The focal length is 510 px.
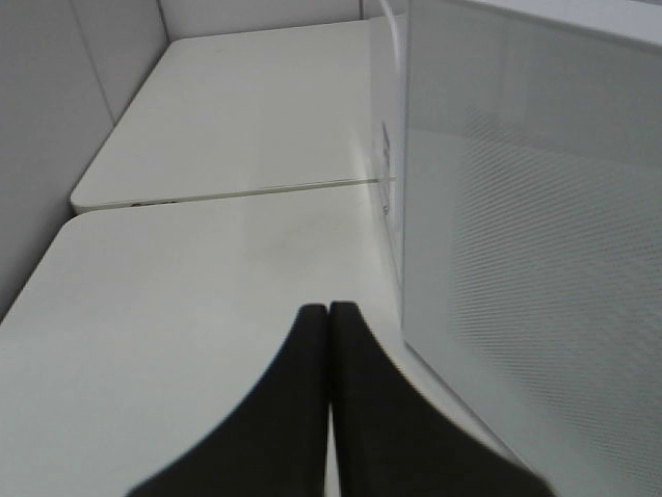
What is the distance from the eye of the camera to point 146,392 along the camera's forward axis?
14.99 inches

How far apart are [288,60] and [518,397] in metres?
0.77

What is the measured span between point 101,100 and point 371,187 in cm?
40.8

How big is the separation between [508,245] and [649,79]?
106 millimetres

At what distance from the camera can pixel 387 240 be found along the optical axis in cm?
49.4

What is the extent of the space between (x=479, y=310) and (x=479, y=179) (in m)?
0.08

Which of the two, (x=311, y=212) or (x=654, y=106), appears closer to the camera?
(x=654, y=106)

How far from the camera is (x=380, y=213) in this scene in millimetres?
530

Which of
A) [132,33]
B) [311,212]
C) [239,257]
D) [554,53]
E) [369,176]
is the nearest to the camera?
[554,53]

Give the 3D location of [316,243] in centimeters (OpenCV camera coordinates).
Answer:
(-1.4, -0.5, 50.0)

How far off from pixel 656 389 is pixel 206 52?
965mm

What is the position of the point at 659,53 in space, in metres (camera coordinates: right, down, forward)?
(0.095, -0.056, 0.148)

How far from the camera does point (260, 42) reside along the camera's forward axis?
1.01 metres

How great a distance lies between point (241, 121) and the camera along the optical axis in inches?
28.81

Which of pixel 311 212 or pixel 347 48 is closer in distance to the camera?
pixel 311 212

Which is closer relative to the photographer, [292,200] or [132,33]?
[292,200]

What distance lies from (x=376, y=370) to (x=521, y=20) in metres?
0.15

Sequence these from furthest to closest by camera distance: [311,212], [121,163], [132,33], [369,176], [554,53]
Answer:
1. [132,33]
2. [121,163]
3. [369,176]
4. [311,212]
5. [554,53]

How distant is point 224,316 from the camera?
43.5 cm

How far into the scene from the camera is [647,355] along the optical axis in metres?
0.20

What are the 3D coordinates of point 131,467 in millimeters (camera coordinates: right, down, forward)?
(-127, 139, 336)

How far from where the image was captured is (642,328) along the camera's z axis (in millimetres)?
202

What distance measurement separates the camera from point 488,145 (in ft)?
0.76
